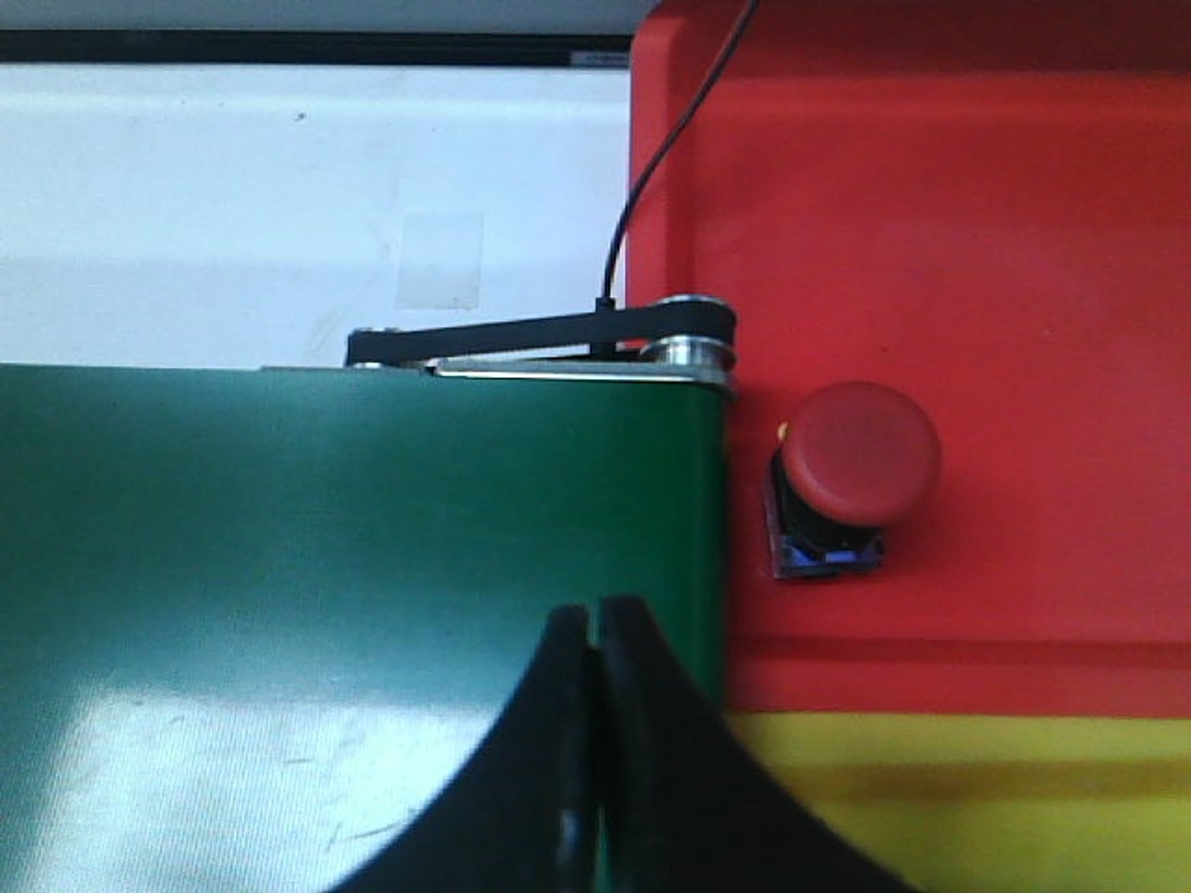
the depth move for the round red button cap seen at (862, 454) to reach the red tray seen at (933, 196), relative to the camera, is farther
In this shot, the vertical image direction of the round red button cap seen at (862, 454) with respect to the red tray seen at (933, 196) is down.
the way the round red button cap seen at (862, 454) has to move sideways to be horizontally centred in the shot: left.
